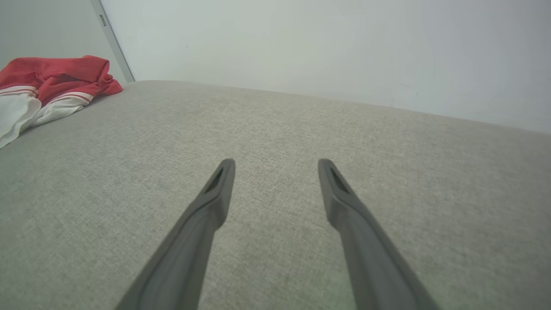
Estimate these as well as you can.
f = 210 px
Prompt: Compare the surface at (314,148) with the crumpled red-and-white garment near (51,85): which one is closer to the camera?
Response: I'd say the surface at (314,148).

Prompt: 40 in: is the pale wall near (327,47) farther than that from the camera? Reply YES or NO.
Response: NO

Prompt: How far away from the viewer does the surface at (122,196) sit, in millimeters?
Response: 169 mm or so.

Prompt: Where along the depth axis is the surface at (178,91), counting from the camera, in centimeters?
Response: Estimated at 40.0 cm.

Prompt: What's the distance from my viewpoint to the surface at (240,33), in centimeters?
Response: About 52.3 cm.

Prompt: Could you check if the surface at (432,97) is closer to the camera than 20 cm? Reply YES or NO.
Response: NO

